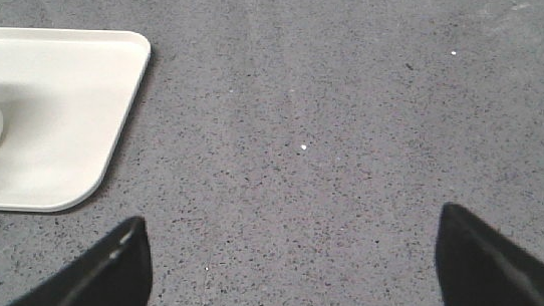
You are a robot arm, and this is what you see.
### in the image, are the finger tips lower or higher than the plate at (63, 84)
lower

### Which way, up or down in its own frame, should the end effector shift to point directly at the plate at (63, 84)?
down

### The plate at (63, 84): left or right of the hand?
left

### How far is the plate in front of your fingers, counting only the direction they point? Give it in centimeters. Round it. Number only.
36

